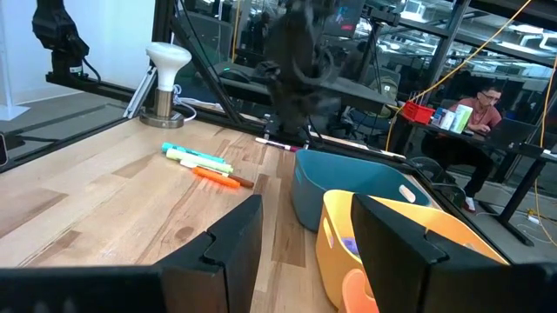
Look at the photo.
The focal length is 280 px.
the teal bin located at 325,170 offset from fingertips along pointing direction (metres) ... 0.373
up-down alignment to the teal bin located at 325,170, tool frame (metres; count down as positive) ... 0.146
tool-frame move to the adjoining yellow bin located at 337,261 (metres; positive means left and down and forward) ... -0.047, 0.141, 0.133
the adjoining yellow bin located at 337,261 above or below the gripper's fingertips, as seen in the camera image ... below
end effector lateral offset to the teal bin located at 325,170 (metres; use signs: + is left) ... -0.071
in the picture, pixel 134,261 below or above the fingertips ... below
